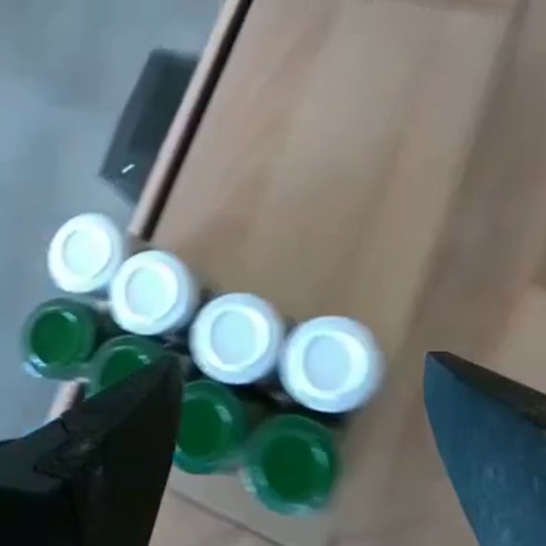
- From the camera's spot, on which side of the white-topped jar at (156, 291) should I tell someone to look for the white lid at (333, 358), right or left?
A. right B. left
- A
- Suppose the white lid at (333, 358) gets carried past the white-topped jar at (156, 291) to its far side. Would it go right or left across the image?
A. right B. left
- B
